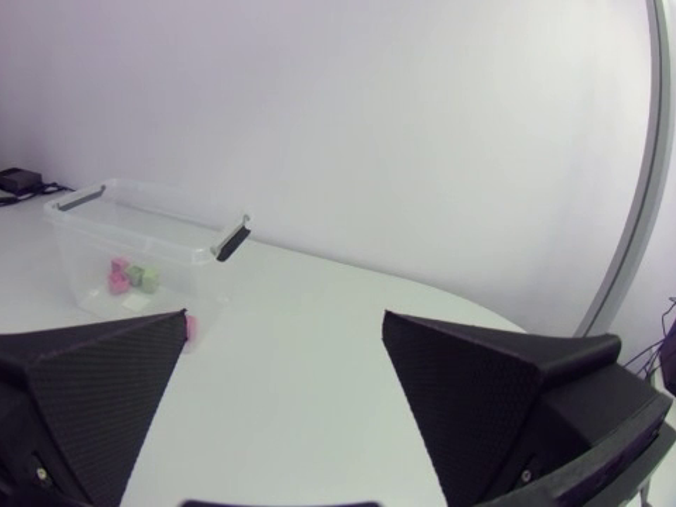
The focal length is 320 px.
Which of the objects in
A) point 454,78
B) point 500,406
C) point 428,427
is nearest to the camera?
point 500,406

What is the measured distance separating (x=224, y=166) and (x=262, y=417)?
22.71 inches

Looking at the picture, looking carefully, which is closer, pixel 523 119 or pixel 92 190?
pixel 92 190

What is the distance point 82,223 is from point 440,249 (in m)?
0.712

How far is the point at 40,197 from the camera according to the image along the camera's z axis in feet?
2.234

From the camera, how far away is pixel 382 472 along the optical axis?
306 millimetres

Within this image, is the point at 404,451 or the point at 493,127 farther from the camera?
the point at 493,127

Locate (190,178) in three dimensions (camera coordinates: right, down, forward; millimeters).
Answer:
(-366, -189, 728)

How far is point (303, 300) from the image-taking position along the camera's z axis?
590mm

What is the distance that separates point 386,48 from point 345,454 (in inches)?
27.75

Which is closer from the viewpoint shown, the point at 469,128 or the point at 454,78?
the point at 454,78

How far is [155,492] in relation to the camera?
0.211 meters

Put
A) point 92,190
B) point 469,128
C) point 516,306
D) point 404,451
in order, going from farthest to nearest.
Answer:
point 516,306, point 469,128, point 92,190, point 404,451

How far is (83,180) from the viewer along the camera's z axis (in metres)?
0.761

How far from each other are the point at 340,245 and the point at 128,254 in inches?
20.07

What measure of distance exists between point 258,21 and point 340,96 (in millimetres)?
256

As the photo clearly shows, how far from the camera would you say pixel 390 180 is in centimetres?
68.8

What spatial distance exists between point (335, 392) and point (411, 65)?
621 mm

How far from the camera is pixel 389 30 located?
0.547m

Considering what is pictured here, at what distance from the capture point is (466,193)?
68.0 cm

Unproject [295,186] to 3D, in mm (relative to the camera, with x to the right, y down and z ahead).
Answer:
(-96, -153, 715)

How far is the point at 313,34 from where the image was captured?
0.563 meters

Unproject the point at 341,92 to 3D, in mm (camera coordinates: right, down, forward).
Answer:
(16, -337, 615)
